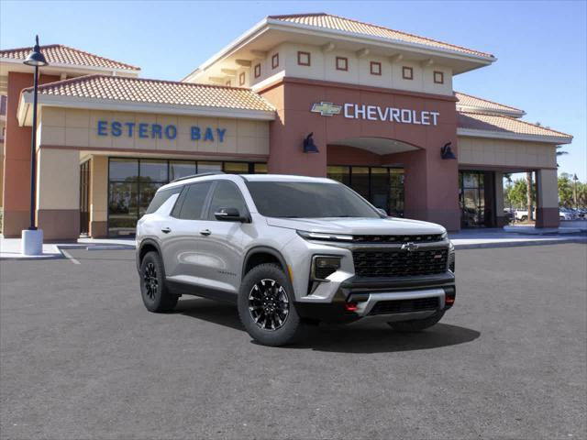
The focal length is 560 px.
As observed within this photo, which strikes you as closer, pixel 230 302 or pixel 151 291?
pixel 230 302

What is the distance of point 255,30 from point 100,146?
851cm

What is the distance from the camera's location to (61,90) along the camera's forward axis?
2338cm

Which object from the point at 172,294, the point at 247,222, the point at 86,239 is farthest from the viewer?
the point at 86,239

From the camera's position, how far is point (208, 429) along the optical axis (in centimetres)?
385

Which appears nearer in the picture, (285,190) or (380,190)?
(285,190)

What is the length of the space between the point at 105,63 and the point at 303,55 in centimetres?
1149

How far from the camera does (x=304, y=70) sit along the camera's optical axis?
26.2m

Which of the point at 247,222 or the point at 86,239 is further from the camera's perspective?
the point at 86,239

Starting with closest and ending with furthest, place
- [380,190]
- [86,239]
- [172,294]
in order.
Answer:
1. [172,294]
2. [86,239]
3. [380,190]

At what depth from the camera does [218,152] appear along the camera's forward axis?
25.9 m

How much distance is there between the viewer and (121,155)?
27.7 meters

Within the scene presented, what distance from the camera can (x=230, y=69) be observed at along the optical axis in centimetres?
3081

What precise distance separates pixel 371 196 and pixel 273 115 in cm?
1011

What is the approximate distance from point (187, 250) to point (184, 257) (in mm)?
109

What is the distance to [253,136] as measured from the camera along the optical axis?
26594 millimetres

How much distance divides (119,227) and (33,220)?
976 centimetres

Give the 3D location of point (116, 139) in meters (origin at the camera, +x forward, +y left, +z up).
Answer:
(24.14, 7.64, 3.47)

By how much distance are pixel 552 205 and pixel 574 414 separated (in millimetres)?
34907

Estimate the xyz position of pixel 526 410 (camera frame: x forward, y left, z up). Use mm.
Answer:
(4281, -1784, -1460)

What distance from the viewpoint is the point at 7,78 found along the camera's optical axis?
29609mm

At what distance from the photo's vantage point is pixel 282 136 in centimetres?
2591

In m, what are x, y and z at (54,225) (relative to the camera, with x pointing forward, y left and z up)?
(23.22, 9.94, -0.21)
